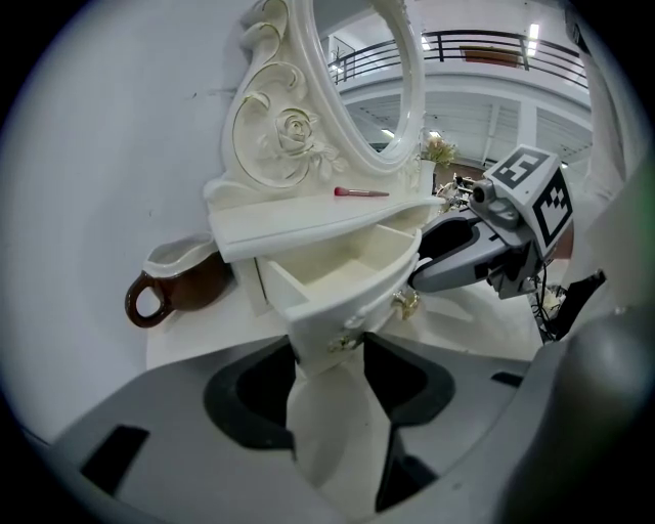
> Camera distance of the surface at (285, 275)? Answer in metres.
0.094
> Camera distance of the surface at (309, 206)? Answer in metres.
0.182
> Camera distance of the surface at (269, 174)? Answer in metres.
0.192
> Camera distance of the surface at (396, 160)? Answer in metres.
0.373
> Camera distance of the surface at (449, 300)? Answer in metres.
0.183
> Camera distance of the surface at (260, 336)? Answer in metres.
0.134
